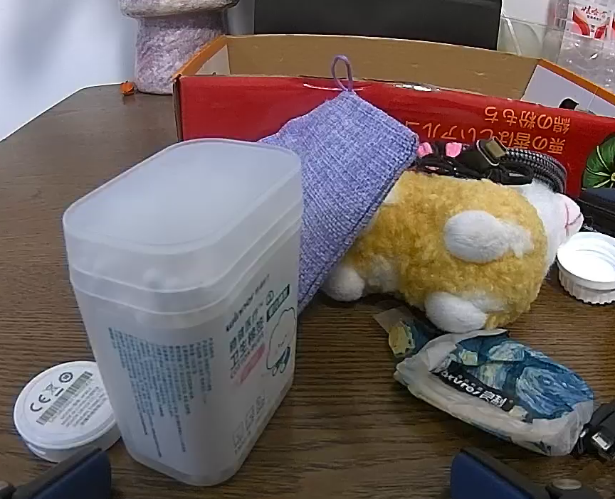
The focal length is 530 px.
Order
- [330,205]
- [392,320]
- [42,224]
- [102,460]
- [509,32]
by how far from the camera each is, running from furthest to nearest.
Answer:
[509,32]
[42,224]
[392,320]
[330,205]
[102,460]

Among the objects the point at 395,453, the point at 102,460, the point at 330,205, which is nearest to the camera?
the point at 102,460

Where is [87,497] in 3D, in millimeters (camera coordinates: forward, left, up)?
(115, 55, -61)

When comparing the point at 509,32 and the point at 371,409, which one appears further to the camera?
the point at 509,32

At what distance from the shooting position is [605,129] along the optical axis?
0.30 m

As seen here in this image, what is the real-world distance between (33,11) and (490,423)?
2.383 feet

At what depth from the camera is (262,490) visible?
0.14m

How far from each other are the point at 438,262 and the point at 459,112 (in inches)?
5.70

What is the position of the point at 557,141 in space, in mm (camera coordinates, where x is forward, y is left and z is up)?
(305, -157, 72)

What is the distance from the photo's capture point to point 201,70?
36.0 cm

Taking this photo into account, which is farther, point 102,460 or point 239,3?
point 239,3

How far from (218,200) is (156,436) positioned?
66mm

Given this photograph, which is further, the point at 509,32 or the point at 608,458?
the point at 509,32

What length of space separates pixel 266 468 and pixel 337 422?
3.0 centimetres

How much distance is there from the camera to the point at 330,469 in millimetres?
153

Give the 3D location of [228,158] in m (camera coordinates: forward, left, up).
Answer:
(0.142, 0.021, 0.025)

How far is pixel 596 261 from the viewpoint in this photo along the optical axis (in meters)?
0.23

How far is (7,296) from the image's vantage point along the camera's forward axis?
227 millimetres

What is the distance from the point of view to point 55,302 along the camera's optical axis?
22.3cm

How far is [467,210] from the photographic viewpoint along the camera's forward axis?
185 mm

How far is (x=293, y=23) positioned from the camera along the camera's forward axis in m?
0.52

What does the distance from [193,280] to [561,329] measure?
0.581 feet

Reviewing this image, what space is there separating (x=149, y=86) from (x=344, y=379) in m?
0.47
